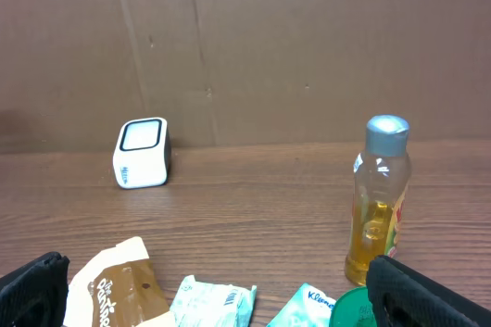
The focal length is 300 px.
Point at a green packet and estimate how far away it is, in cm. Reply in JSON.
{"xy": [209, 304], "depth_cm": 27.2}
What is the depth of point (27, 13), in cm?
61.3
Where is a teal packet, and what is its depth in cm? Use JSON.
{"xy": [306, 312], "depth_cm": 24.6}
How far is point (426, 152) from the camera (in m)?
0.517
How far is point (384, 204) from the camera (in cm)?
24.9
